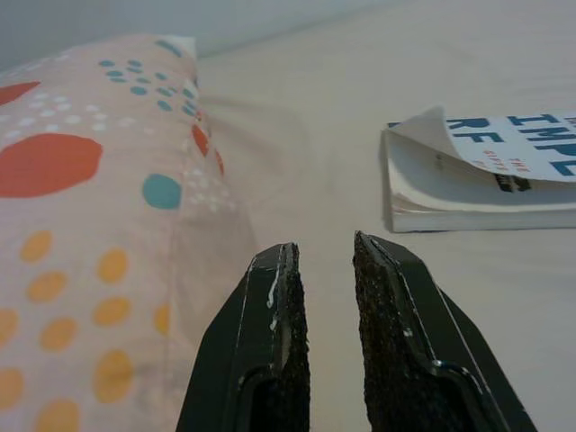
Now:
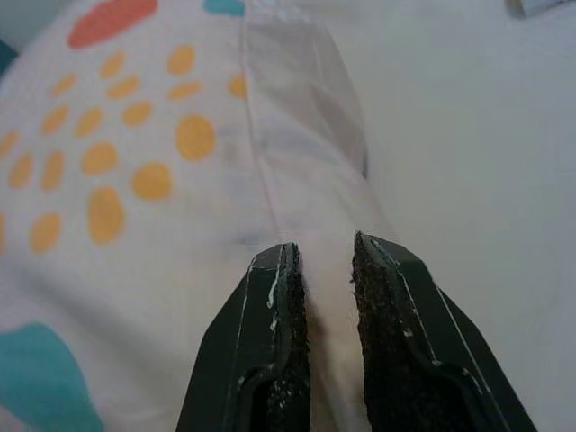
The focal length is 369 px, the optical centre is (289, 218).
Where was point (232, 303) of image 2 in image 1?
on the gripper
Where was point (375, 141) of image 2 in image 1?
hidden
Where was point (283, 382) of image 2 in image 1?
on the gripper
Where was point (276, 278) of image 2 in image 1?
on the gripper
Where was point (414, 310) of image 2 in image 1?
on the gripper
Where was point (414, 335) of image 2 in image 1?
on the gripper
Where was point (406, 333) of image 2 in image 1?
on the gripper
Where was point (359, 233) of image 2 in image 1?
on the gripper
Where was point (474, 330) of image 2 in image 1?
on the gripper
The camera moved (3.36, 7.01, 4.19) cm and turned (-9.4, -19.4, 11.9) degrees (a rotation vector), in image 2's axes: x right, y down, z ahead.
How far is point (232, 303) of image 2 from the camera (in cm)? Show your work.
Match in image 1: it moves with the camera, so can't triangulate
Estimated depth: about 7.6 cm
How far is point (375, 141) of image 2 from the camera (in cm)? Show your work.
Match in image 1: hidden, so can't triangulate
Estimated depth: about 23.0 cm
